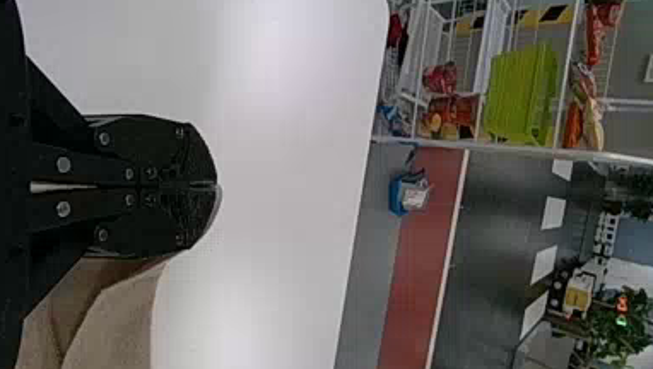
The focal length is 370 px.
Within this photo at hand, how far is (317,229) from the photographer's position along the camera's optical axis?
564mm

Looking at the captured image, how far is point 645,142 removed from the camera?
159.2cm

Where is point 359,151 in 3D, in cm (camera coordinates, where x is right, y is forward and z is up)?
(5.5, 61.1, 5.5)

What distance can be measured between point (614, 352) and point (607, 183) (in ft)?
21.121

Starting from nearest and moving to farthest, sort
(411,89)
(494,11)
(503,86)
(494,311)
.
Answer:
(503,86), (494,11), (411,89), (494,311)

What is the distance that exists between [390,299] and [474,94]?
1.597 metres

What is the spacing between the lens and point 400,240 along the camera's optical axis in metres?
2.550

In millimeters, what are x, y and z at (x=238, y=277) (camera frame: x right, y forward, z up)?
(-110, 468, -117)

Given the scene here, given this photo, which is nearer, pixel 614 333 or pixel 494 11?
pixel 494 11

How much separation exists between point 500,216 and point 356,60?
3.884 meters

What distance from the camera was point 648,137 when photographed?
158.1cm

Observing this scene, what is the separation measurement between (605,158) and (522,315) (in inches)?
207.94

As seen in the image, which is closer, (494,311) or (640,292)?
(494,311)

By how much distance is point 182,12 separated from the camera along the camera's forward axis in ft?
1.207

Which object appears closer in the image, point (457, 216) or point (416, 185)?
point (416, 185)

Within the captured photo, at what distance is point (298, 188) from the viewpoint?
0.521 meters

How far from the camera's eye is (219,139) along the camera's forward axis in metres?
0.420

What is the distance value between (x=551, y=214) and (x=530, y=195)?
164.6 centimetres

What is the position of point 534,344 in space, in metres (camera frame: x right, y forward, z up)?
(3.661, 6.323, -2.820)

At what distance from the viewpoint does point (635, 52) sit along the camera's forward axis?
5.366 feet

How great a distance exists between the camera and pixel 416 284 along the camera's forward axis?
2.752 metres

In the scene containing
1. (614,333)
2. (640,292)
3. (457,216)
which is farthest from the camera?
(640,292)

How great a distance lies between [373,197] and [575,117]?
1109 millimetres
